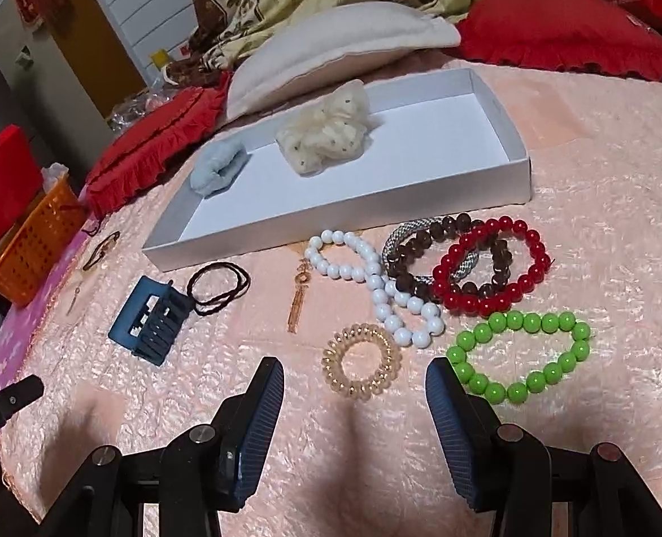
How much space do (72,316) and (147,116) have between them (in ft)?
1.404

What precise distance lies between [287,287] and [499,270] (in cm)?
13.6

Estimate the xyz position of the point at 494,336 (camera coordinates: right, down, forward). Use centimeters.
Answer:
(8.0, 3.3, 15.5)

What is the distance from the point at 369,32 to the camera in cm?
40.3

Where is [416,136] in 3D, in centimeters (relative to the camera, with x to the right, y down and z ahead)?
(7.8, -12.5, 30.4)

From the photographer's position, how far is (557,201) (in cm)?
19.1

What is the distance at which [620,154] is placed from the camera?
0.193 metres

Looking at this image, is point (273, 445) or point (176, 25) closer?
point (273, 445)

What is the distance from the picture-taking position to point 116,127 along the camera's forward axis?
862 millimetres

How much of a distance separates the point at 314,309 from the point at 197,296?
0.377 ft

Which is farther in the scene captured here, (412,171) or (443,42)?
(443,42)

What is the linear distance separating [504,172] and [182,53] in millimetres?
1331

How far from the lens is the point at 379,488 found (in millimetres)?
129

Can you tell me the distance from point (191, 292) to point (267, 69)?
38.4cm

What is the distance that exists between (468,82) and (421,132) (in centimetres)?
10.2

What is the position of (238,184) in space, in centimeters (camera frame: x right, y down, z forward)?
(-10.5, -9.4, 37.4)

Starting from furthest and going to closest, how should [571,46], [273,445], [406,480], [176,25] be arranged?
[176,25], [571,46], [273,445], [406,480]

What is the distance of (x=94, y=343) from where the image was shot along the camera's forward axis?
29.5cm

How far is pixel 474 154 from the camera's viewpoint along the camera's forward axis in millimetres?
256

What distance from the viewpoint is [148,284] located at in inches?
10.36

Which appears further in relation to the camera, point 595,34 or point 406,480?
point 595,34

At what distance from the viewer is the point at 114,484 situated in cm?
5.6

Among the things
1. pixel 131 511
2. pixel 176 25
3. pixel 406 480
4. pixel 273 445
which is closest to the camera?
pixel 131 511
